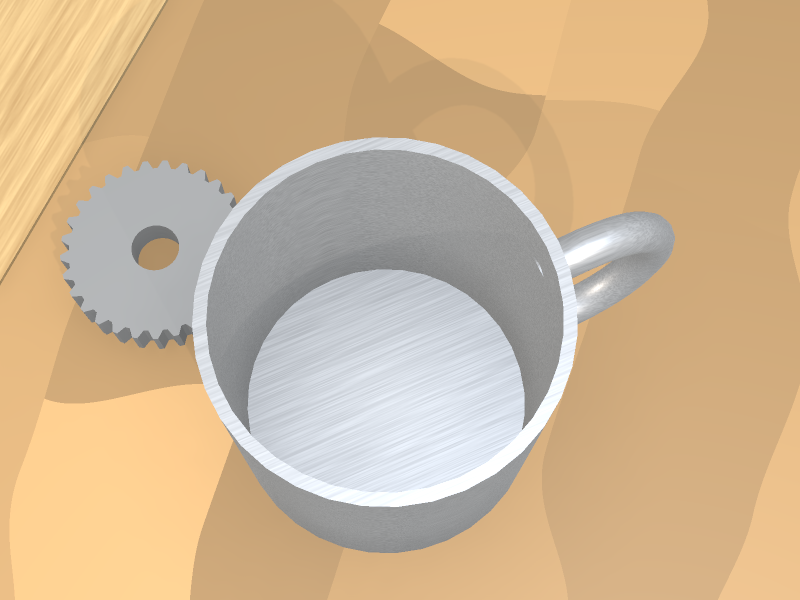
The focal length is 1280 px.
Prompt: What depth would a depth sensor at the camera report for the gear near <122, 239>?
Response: roughly 364 mm

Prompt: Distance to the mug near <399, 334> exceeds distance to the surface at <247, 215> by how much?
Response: roughly 78 mm

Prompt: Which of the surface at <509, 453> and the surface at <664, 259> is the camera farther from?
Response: the surface at <664, 259>

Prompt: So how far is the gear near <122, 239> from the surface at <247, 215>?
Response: roughly 91 mm

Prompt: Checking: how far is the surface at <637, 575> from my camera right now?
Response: roughly 348 mm

